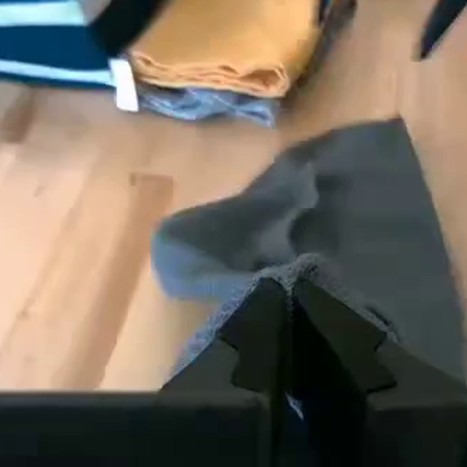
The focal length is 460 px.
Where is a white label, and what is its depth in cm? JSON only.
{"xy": [123, 75], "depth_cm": 46.3}
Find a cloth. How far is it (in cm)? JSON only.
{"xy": [329, 221], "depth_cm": 37.2}
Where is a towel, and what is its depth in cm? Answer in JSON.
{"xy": [229, 40], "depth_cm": 44.7}
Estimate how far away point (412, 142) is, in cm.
43.2
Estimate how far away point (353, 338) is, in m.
0.073
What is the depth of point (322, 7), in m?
0.457
